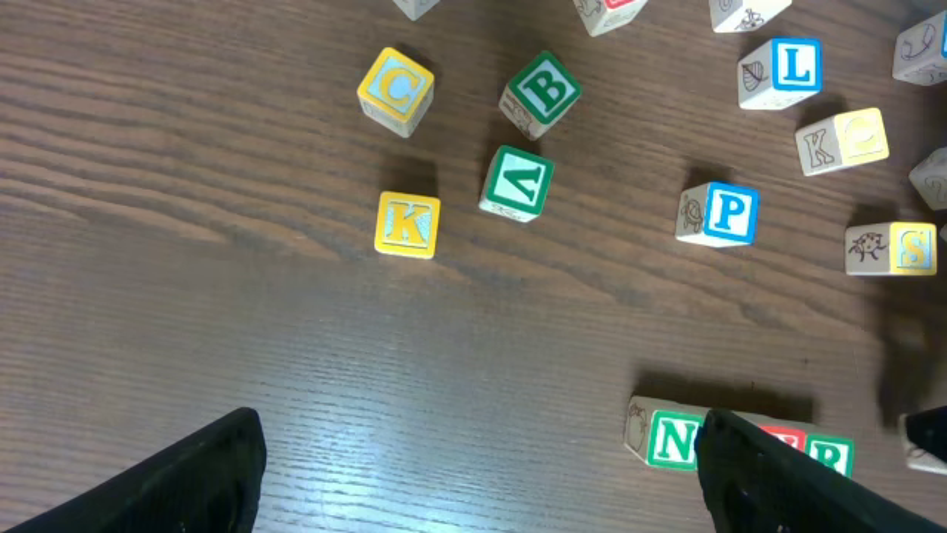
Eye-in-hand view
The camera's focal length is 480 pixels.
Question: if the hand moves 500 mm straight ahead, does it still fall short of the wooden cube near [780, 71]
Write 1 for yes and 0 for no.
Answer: 0

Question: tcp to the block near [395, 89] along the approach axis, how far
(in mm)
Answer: 187

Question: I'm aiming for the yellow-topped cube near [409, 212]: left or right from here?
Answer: left

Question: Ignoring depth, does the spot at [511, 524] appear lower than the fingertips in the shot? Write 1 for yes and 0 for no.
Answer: 1

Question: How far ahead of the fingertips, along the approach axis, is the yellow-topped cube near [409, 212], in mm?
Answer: 158

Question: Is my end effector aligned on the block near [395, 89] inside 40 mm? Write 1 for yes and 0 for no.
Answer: 0

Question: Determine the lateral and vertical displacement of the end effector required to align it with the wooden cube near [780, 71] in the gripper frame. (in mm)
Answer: 170 right, 53 up

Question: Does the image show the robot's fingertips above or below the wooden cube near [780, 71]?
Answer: below

